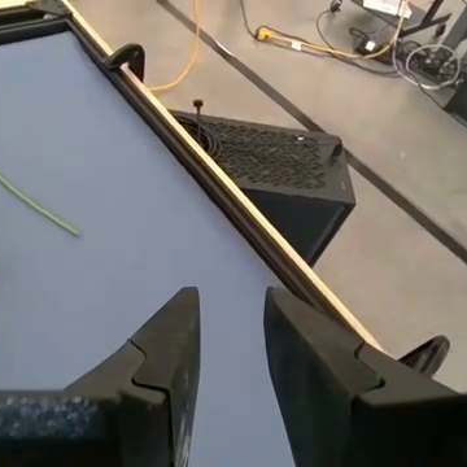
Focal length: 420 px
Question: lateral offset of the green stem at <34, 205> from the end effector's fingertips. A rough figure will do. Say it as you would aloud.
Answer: Left two hundred four millimetres.

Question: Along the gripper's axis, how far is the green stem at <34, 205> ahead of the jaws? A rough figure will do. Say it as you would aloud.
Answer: Three hundred eighty-nine millimetres.

